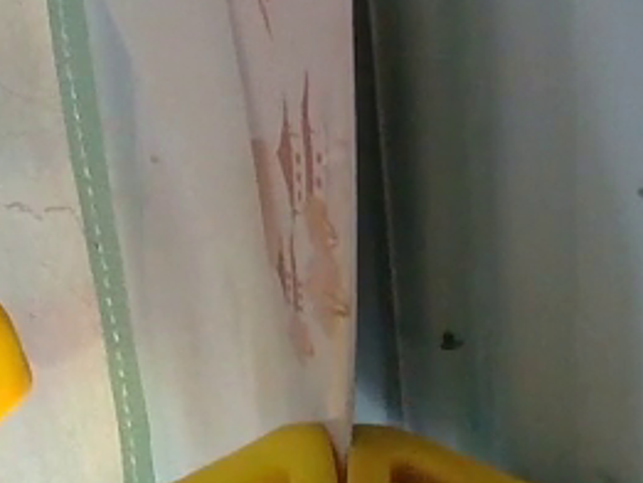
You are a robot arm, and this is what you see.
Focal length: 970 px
Give me the depth of the point at x=380, y=262.
10.7cm.
whether the point at x=427, y=380 is farther from the viewer than the point at x=104, y=87
Reply YES or NO.
NO.
Check: the point at x=378, y=25 nearer than 20cm to camera? Reply YES or NO.
YES.
The point at x=390, y=92 is how far from the camera?
10.0cm.
What's the camera's distance to the point at x=543, y=11?
8.3cm.
What's the distance to the point at x=395, y=163 from the camera position?
10.3cm.
